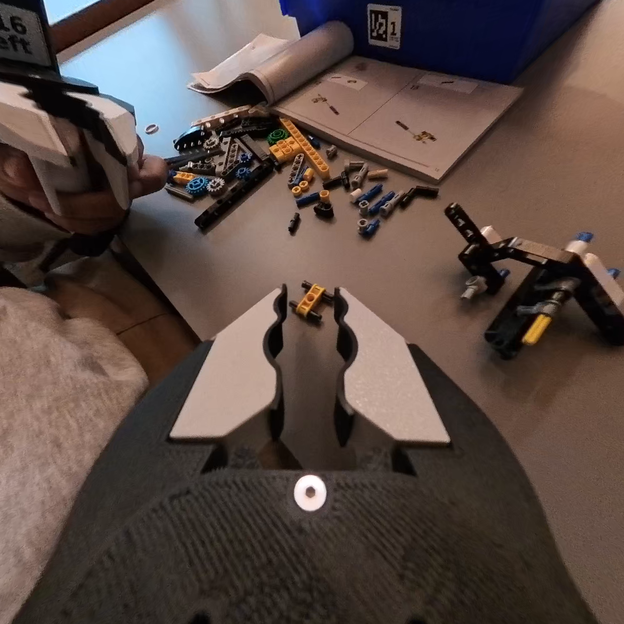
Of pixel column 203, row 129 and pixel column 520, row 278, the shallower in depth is pixel column 520, row 278.
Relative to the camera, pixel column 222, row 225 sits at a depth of 22 cm.
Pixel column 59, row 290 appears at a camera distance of 25 cm.
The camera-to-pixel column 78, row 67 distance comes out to 46 cm.
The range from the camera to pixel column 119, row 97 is 37 cm.
